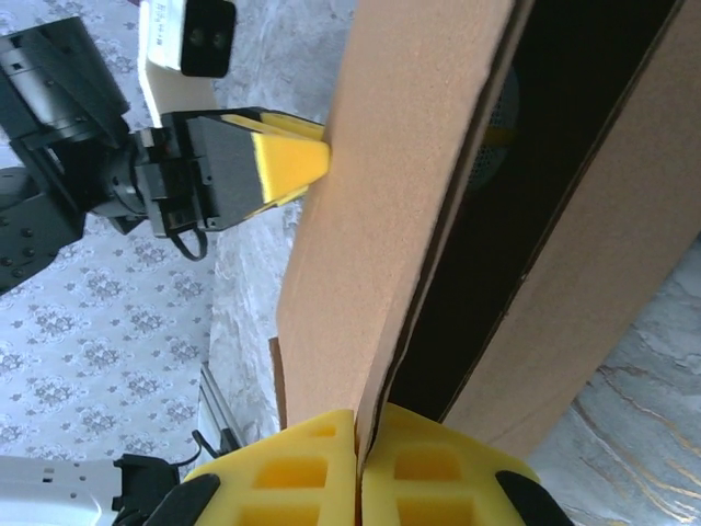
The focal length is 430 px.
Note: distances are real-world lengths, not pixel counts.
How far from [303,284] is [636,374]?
0.156 m

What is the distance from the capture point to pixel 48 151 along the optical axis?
0.274m

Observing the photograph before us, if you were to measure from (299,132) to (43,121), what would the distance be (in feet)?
0.508

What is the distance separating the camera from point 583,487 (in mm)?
150

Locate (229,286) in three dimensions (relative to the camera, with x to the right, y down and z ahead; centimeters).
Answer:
(-17.5, 3.3, 61.2)

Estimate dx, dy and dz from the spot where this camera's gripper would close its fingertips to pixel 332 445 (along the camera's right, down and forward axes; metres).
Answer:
(-0.004, -0.004, -0.021)

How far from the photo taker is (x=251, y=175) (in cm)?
21.4

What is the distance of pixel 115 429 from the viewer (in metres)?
0.722

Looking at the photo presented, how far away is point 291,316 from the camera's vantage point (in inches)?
10.27

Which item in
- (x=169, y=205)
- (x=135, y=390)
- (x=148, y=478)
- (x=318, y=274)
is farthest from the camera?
(x=135, y=390)

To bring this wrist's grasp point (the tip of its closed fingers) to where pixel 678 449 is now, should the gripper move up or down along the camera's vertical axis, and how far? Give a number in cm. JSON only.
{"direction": "down", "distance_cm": 2.0}

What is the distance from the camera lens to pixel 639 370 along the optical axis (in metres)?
0.135

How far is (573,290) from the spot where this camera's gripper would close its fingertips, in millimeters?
68

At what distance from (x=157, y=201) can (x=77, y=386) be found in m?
0.611

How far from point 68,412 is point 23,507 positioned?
1.162 feet

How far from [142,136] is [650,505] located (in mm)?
267

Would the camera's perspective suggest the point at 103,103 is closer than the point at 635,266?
No

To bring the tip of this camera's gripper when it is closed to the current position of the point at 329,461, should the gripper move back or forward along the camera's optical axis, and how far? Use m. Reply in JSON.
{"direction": "back", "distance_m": 0.026}

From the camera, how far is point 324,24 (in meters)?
0.357

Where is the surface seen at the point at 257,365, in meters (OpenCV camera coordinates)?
(-0.107, 0.116, 0.485)

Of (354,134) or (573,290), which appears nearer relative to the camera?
(573,290)

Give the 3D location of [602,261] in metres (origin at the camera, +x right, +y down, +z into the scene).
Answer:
(0.067, -0.001, 0.113)

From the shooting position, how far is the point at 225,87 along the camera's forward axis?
68.8 cm

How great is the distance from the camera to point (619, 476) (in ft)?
0.456

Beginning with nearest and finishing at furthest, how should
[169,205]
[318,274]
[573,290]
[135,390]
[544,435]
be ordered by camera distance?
[573,290] < [544,435] < [318,274] < [169,205] < [135,390]

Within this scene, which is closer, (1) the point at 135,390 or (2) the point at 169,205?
(2) the point at 169,205

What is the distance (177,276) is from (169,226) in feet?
1.768
